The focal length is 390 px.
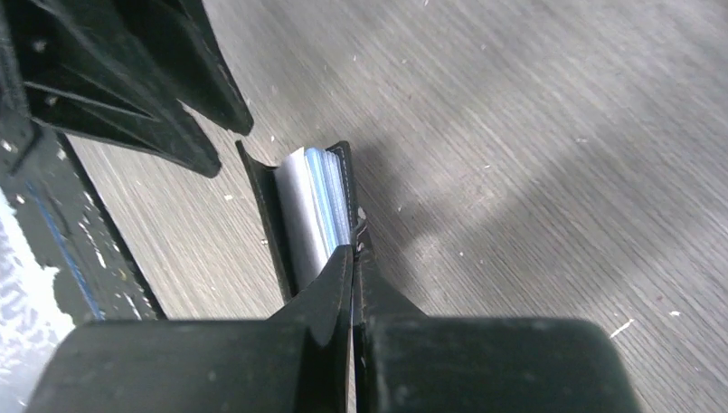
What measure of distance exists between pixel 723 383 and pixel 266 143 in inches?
11.12

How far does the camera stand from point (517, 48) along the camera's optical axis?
0.210 m

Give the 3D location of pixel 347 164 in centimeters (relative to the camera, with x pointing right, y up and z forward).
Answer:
(-0.9, 2.2, 20.6)

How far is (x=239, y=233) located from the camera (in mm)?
287

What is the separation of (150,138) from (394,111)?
0.134 m

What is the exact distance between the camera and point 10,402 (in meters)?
0.405

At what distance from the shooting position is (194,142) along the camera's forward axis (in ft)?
0.564

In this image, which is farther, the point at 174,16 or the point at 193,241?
the point at 193,241

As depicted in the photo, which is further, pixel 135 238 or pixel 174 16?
pixel 135 238

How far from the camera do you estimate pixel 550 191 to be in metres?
0.206

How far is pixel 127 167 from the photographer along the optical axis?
33.2 centimetres

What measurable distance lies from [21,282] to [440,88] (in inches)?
17.82

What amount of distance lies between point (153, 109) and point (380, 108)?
12.8 centimetres

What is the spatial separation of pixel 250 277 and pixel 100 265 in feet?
0.549

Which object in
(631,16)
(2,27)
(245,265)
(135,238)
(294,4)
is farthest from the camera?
(135,238)

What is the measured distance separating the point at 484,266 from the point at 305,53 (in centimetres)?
17.7

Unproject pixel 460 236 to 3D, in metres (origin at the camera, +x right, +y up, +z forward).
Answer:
(0.055, -0.017, 0.225)

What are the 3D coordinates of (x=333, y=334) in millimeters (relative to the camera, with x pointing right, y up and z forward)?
(-5, -23, 69)

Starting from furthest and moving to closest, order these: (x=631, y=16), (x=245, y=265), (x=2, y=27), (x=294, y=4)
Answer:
(x=245, y=265), (x=294, y=4), (x=631, y=16), (x=2, y=27)

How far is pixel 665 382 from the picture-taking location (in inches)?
7.43

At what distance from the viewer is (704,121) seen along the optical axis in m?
0.180

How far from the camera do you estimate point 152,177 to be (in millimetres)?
321

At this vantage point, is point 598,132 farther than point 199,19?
Yes
